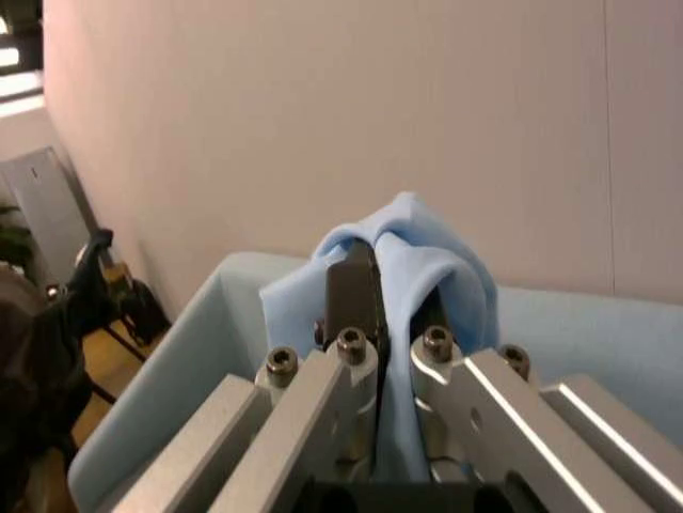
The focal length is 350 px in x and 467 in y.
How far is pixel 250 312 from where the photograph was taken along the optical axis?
1.19 meters

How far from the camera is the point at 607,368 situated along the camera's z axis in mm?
425

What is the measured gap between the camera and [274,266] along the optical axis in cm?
106.0

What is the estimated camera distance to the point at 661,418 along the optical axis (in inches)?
15.13

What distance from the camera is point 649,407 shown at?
392mm
